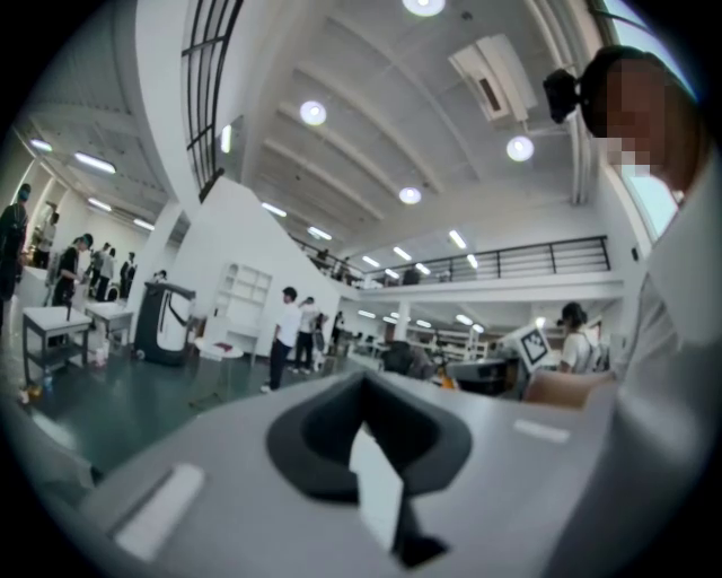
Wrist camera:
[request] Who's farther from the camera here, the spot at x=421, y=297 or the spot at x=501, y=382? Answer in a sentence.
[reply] From the camera's viewpoint, the farther of the spot at x=421, y=297 and the spot at x=501, y=382 is the spot at x=421, y=297.
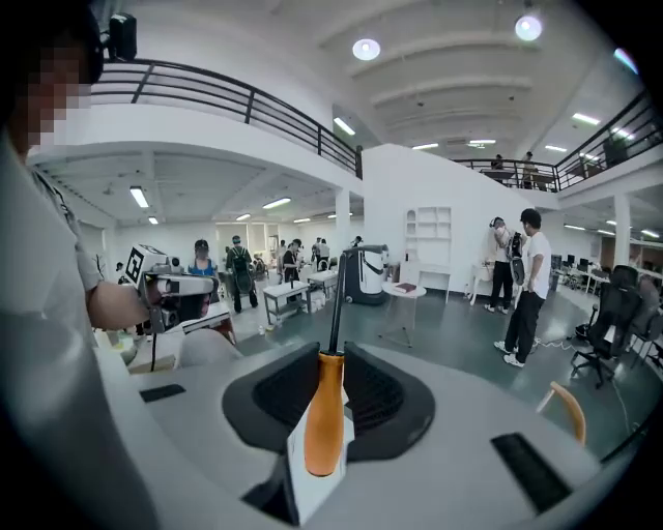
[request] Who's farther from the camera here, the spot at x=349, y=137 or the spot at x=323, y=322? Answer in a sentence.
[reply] From the camera's viewpoint, the farther of the spot at x=349, y=137 and the spot at x=323, y=322 is the spot at x=349, y=137.
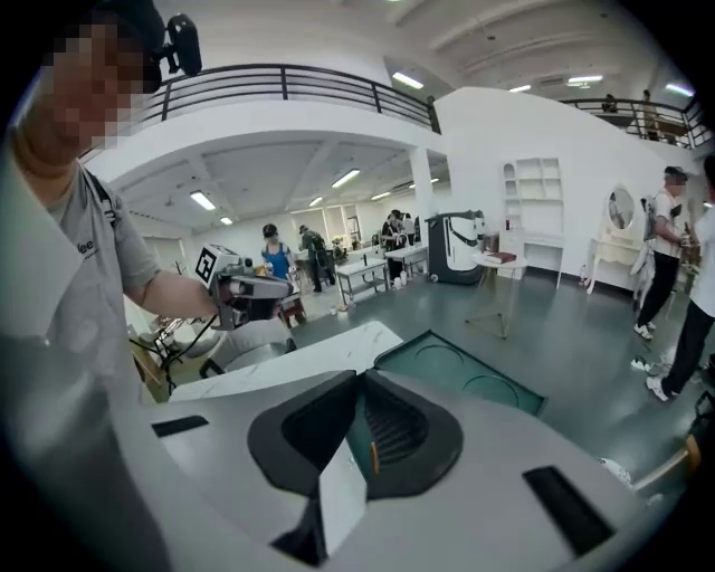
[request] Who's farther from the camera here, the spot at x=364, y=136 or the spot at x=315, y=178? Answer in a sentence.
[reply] From the camera's viewpoint, the farther of the spot at x=364, y=136 and the spot at x=315, y=178 is the spot at x=315, y=178.
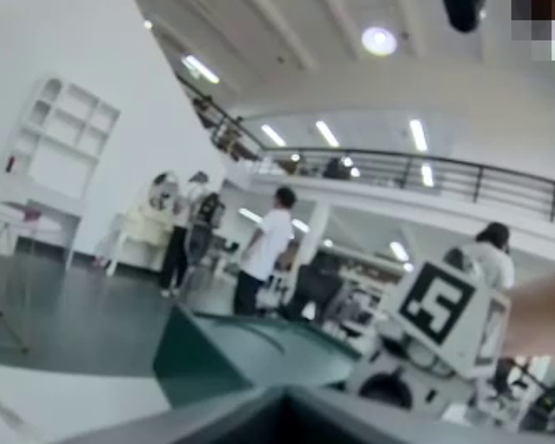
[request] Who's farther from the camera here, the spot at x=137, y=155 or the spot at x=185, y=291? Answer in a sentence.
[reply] From the camera's viewpoint, the farther of the spot at x=137, y=155 and the spot at x=185, y=291 is the spot at x=185, y=291.
